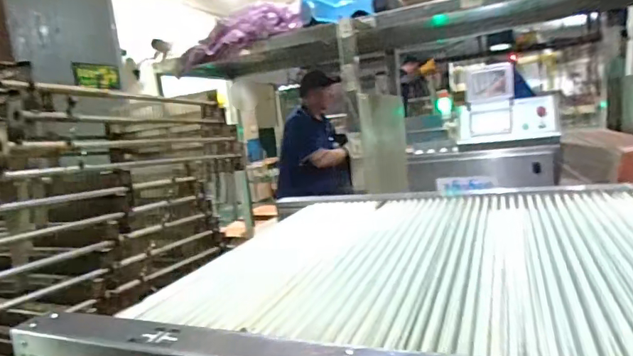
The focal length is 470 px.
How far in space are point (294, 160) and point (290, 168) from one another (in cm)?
6.1

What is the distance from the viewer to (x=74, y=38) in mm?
1928

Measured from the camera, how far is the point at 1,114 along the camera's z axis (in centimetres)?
68.8

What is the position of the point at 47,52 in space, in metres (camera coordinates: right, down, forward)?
(-1.099, -0.513, 1.825)

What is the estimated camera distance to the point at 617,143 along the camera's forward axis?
4.768ft

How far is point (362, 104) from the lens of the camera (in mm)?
1260

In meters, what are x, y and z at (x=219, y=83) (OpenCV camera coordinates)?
(-0.429, -0.407, 2.025)

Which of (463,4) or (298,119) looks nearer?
(463,4)

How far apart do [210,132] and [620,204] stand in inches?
34.74

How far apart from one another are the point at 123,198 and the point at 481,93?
214.0 centimetres

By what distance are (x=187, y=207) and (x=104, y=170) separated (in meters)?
0.251

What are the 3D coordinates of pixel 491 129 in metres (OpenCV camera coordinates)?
(0.857, -0.235, 2.531)

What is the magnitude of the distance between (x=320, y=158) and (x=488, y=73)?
928 millimetres

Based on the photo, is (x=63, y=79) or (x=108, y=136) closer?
(x=108, y=136)

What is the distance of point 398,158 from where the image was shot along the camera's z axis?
5.563 feet

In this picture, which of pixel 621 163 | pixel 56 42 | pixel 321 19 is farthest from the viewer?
pixel 56 42

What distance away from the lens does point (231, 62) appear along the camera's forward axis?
1.949m

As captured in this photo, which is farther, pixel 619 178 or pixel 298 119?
pixel 298 119

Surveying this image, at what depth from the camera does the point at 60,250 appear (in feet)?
2.401

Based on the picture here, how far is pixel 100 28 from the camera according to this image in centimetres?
205.8

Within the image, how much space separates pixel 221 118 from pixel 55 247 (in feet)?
1.916

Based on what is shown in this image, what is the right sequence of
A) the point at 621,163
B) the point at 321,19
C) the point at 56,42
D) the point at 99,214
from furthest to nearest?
the point at 56,42 → the point at 321,19 → the point at 621,163 → the point at 99,214

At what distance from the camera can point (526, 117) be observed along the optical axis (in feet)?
8.108
